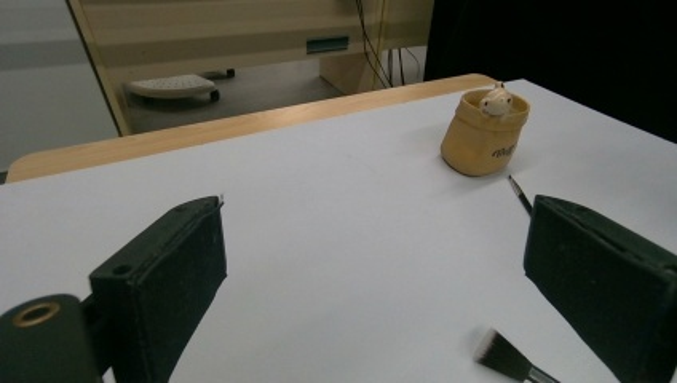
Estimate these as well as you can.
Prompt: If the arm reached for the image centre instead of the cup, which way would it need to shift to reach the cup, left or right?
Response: Right

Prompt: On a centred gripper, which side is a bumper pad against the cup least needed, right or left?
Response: Left

